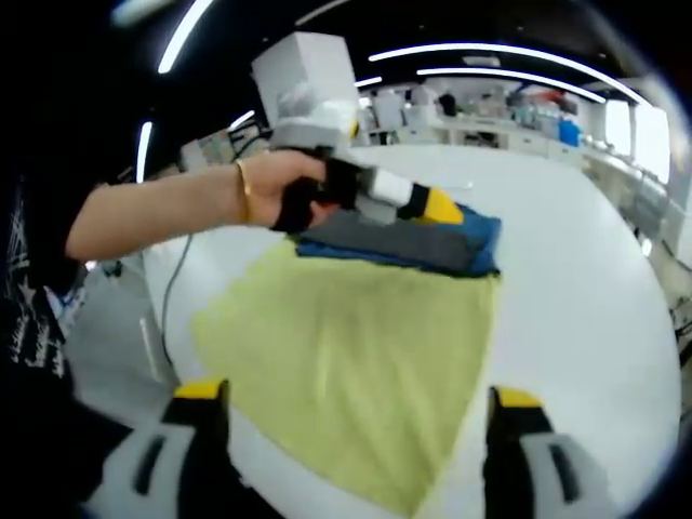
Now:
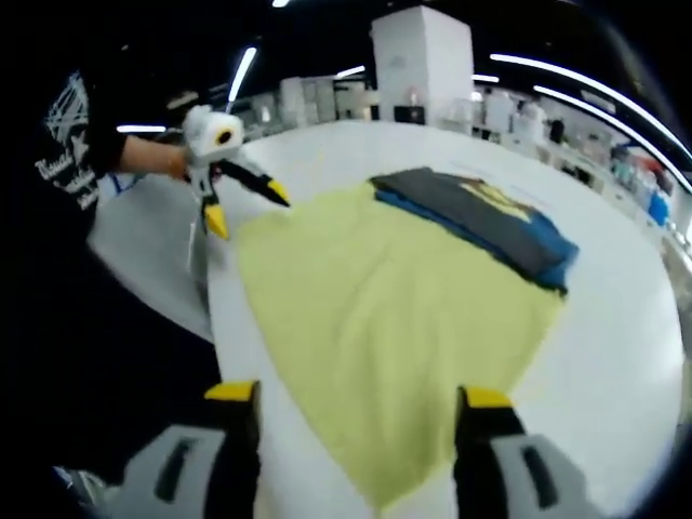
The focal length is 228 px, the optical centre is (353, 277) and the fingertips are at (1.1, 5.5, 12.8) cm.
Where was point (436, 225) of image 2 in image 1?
[359, 261]
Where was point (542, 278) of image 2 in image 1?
[471, 269]
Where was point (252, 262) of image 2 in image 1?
[213, 354]
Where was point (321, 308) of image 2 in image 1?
[290, 379]
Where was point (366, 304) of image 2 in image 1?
[324, 361]
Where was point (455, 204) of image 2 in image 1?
[371, 233]
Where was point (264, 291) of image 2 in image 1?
[236, 380]
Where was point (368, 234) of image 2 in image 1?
[302, 291]
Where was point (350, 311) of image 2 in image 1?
[315, 371]
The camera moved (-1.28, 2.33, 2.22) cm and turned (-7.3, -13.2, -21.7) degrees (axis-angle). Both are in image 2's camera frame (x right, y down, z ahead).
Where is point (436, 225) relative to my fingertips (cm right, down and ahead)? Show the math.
Match in image 1: (359, 261)
Lens distortion: too large to triangulate
Estimated depth ≈ 25.7 cm
Right of the camera ≈ 10.0 cm
Down from the camera ≈ -6.3 cm
Offset = (right, down, depth) - fingertips = (10.0, -6.3, 25.7) - (1.1, 5.5, 12.8) = (8.9, -11.8, 12.9) cm
Between the fingers? no
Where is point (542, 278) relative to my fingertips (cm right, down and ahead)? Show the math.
Match in image 1: (471, 269)
Lens distortion: too large to triangulate
Estimated depth ≈ 17.7 cm
Right of the camera ≈ 19.6 cm
Down from the camera ≈ 0.0 cm
Offset = (right, down, depth) - fingertips = (19.6, 0.0, 17.7) - (1.1, 5.5, 12.8) = (18.5, -5.5, 4.9) cm
Between the fingers? no
